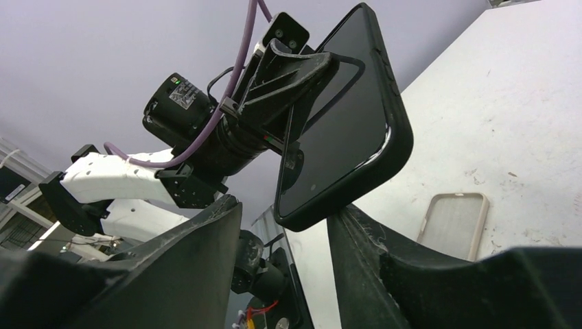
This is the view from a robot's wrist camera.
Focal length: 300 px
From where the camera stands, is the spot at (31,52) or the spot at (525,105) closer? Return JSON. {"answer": "spot at (525,105)"}
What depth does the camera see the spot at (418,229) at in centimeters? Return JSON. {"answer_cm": 42.6}
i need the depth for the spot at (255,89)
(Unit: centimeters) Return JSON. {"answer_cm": 23.2}
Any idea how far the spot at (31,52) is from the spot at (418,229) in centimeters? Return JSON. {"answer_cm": 79.7}
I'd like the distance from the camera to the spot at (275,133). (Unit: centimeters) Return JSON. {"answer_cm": 23.8}
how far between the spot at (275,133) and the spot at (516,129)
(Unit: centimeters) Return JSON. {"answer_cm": 38.0}
